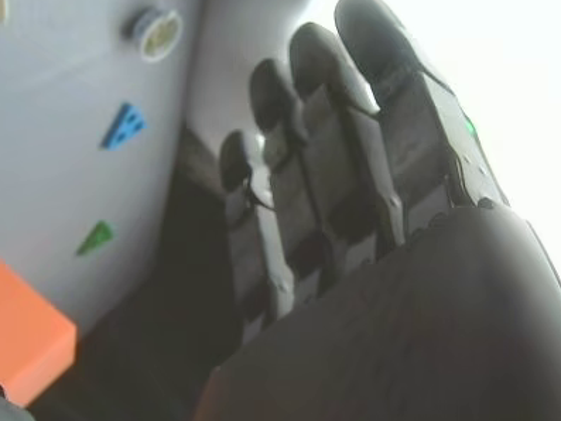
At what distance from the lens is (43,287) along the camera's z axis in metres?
0.52

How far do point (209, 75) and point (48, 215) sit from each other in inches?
8.01

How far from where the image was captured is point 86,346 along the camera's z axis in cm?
75.7

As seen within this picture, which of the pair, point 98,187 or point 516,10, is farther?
point 98,187

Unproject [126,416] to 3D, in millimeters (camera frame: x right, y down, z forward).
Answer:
(-240, 321, 729)

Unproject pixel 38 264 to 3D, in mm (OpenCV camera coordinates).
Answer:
(-243, 55, 476)

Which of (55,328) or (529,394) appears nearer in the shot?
(529,394)

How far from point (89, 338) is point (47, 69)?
56.6 centimetres

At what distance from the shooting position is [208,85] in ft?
1.58

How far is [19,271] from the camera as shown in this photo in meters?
0.45

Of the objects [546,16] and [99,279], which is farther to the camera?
[99,279]

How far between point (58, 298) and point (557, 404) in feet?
1.99

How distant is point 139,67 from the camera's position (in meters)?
0.40

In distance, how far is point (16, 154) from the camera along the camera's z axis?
340mm

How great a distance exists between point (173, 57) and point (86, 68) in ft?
0.34

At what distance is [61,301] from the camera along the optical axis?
58.5 cm

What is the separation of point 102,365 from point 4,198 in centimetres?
47.6

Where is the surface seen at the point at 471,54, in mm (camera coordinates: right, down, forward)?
(152, -124, 357)

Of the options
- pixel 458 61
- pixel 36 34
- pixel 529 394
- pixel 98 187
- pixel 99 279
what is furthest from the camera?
pixel 99 279

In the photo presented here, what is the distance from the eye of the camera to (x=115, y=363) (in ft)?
2.50

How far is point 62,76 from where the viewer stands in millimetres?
329

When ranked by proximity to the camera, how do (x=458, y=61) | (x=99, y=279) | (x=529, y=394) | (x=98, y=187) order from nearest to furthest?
(x=529, y=394)
(x=458, y=61)
(x=98, y=187)
(x=99, y=279)

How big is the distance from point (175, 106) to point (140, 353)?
47.5 centimetres
